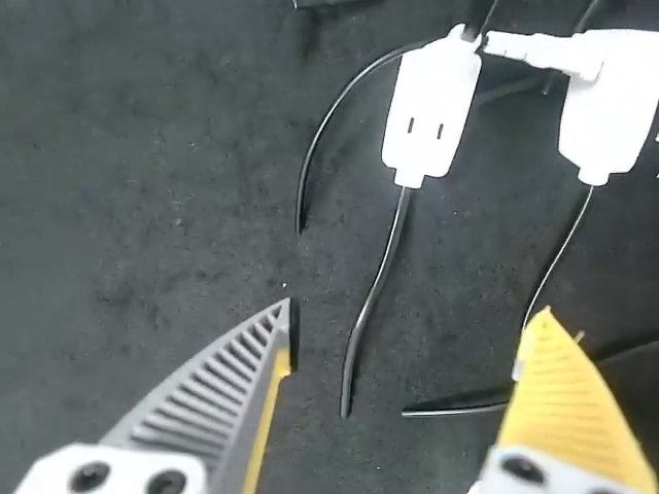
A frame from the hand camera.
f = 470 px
The spot at pixel x=40, y=215 vs the slotted socket at x=427, y=103: how much deeper into the scene is the first? I need it in millimetres. A rough figure will do.
59mm
What's the straight distance from the slotted socket at x=427, y=103 over to the spot at pixel x=21, y=120? I need it in millimetres. A rough figure will do.
195mm
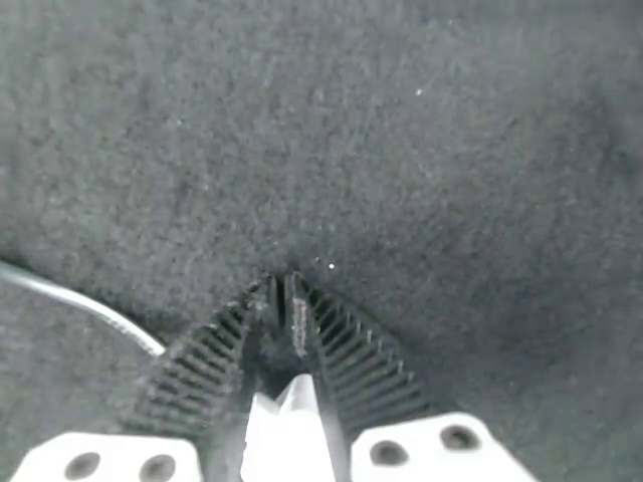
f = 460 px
What's the straight distance from the spot at pixel x=590, y=79 over to the spot at pixel x=343, y=72? I need it in millimetres. A rough figure will do.
55mm
